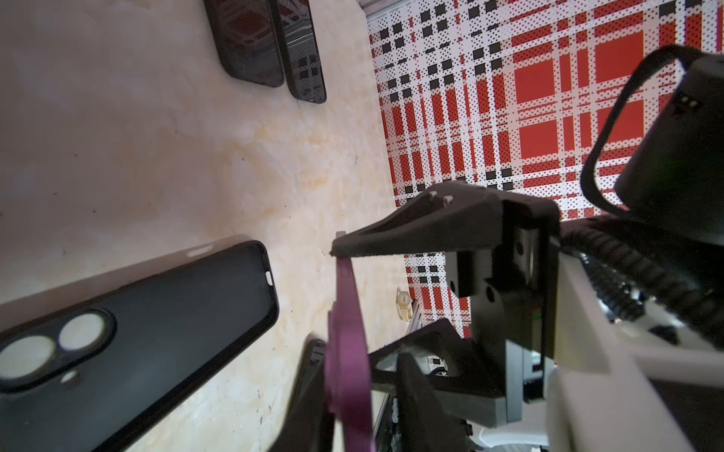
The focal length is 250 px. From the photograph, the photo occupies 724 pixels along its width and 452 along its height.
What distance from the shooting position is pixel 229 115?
0.215m

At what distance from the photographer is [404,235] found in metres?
0.117

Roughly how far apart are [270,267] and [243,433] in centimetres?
12.2

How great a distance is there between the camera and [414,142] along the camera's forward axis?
2.164 feet

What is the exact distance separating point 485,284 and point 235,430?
8.23 inches

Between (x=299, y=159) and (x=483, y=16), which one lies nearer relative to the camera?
(x=299, y=159)

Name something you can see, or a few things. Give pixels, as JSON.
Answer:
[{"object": "purple-rimmed black-glass phone", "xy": [349, 352]}]

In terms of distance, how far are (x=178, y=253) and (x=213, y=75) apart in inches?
5.29

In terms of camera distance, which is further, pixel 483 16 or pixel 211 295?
pixel 483 16

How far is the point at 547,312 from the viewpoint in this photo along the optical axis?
4.70 inches

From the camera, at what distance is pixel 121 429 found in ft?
0.438

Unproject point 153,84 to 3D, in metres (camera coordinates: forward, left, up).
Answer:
(0.163, 0.137, 0.083)

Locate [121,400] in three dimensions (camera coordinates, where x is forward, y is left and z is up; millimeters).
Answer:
(134, 130, -87)

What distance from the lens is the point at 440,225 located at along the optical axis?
0.370 ft

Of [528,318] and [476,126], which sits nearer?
[528,318]

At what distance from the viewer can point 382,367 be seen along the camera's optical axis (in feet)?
0.471

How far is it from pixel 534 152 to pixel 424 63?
32.0 cm

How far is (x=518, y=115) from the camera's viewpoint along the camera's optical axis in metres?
0.567
